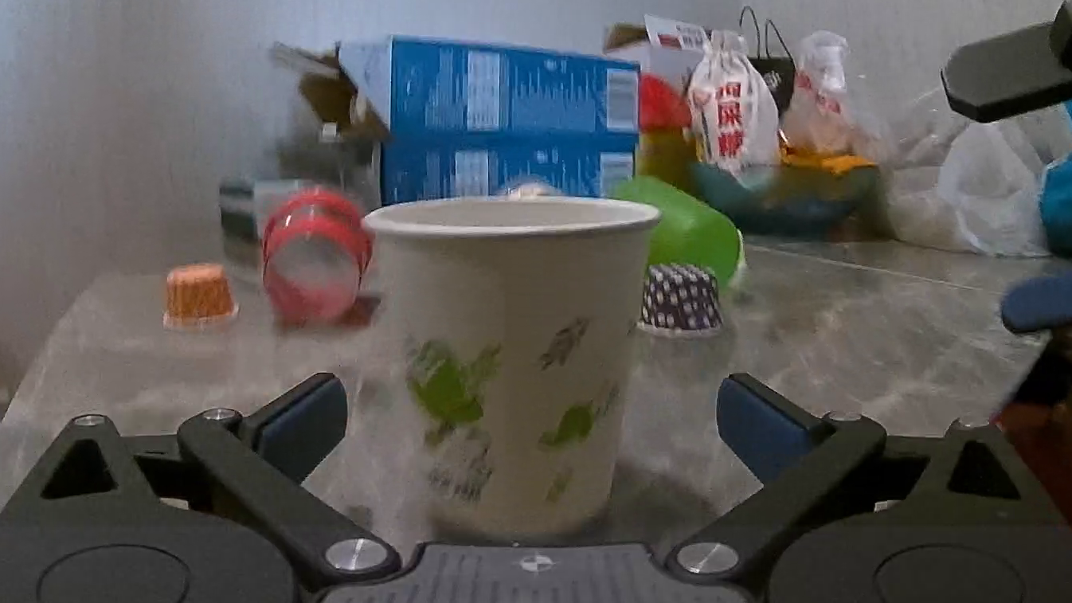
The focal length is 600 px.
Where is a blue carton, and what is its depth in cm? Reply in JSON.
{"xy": [426, 89], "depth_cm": 57.0}
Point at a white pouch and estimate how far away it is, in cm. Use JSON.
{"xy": [731, 103], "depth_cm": 64.3}
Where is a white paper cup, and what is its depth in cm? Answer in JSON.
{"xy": [510, 302], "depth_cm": 11.6}
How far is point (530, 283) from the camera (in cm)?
11.6
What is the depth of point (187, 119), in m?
0.673
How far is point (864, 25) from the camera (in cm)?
92.2
